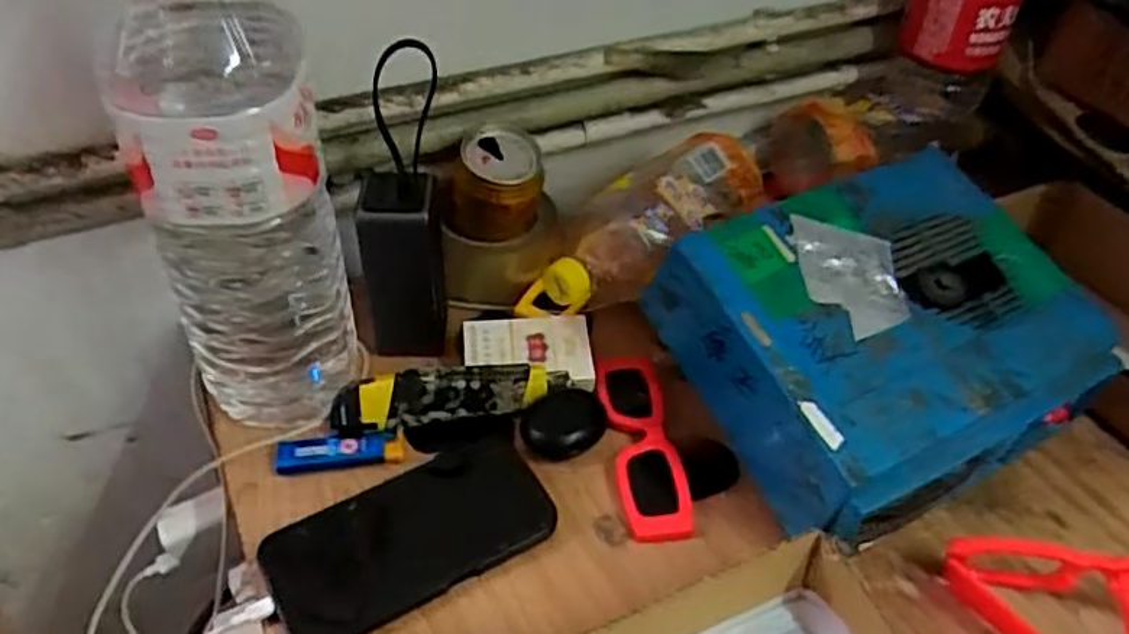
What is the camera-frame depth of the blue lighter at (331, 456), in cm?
55.4
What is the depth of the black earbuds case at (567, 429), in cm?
57.2
